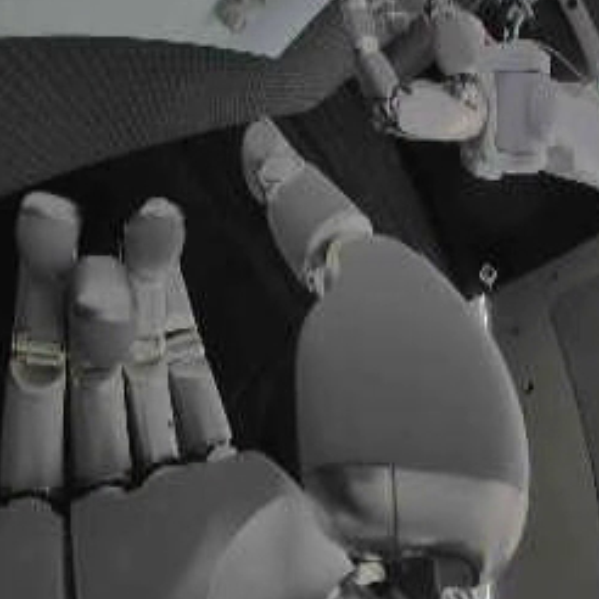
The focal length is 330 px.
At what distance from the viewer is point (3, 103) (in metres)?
0.123

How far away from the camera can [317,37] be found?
1.265 ft

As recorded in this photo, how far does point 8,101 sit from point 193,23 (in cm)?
13.8

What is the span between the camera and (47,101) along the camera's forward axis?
0.152 meters

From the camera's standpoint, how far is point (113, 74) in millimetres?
184

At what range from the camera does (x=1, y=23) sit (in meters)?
0.083

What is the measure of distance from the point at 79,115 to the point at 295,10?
0.225 m

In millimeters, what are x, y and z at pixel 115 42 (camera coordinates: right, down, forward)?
(-113, -132, 159)

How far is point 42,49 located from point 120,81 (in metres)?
0.082

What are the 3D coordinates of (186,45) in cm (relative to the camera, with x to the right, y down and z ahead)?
(-8.6, -16.5, 21.8)

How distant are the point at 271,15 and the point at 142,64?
0.132m

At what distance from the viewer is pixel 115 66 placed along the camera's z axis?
0.180m

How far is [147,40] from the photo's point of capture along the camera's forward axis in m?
0.179

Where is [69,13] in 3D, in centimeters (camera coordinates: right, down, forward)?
(-11.3, -11.7, 11.1)

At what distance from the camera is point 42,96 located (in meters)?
0.146

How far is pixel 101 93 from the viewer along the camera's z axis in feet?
0.627
